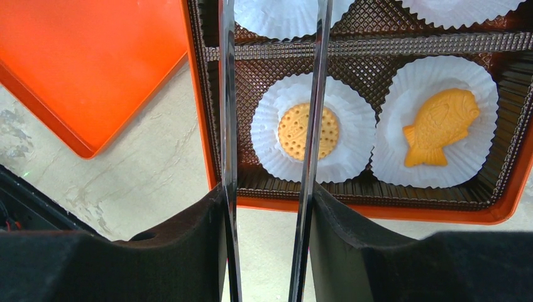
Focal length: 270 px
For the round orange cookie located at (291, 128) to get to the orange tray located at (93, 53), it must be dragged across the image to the left.
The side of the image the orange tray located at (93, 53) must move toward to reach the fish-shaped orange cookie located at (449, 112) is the right.
